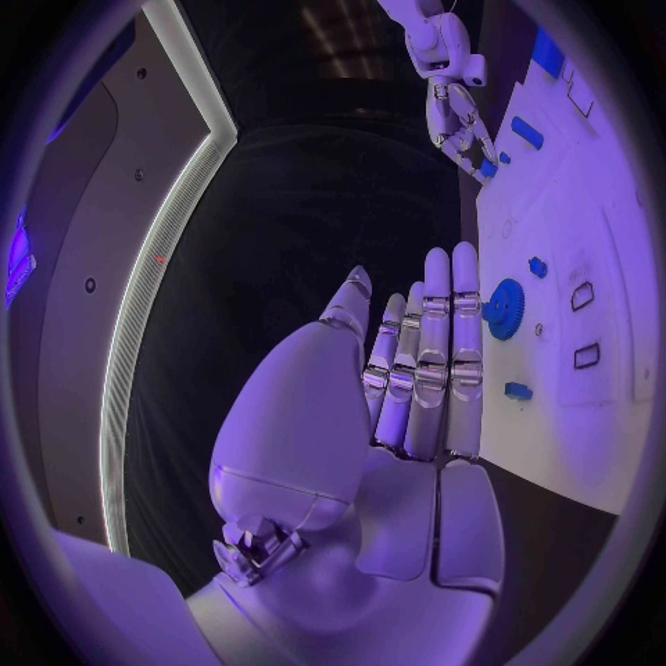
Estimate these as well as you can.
distance camera to pixel column 200, row 490 ... 59.8 centimeters
depth offset pixel column 201, row 219 relative to pixel column 450, row 165 ... 21.9 centimeters
viewer distance to pixel column 323, row 237 ... 71.2 centimeters
lens-to-pixel column 364, row 203 distance ... 70.9 centimeters
3D distance between pixel column 255, row 358 and pixel column 285, row 217 ... 50.4 centimeters
